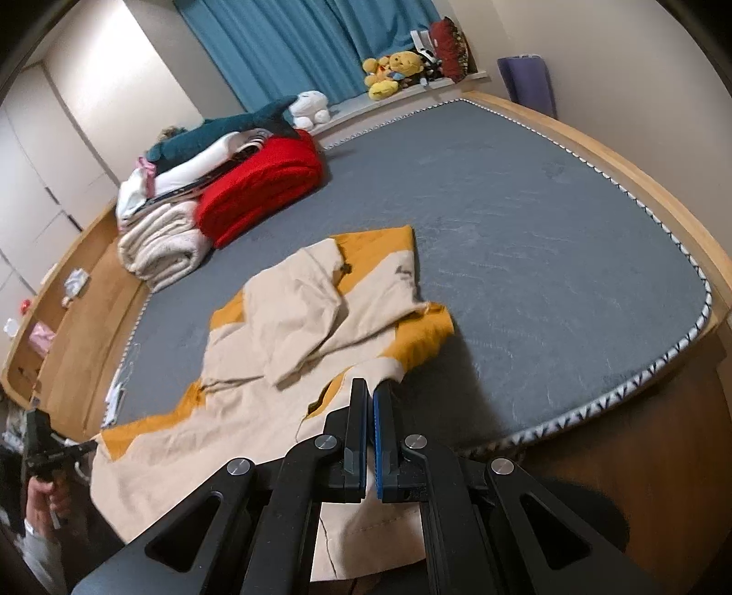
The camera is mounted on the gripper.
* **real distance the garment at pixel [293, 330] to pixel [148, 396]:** 70.2 centimeters.
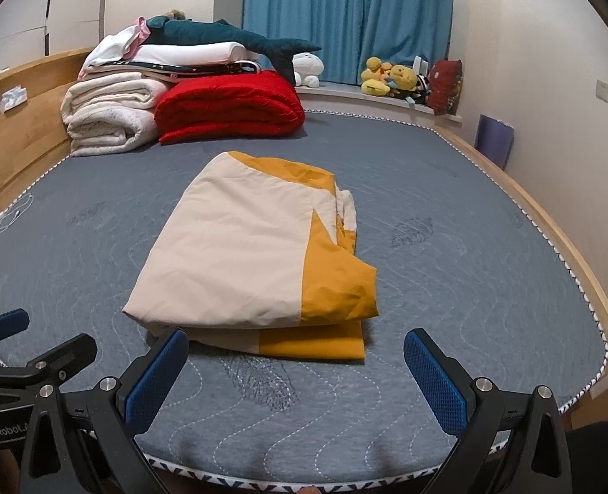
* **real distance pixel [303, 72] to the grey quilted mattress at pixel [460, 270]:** 133.5 centimeters.
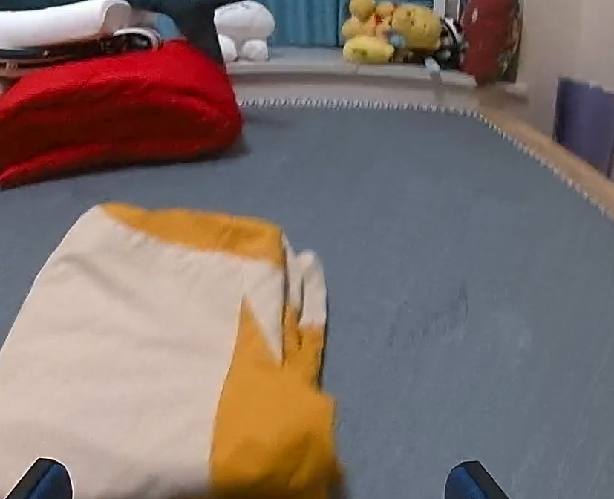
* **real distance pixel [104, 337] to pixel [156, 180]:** 59.5 centimeters.
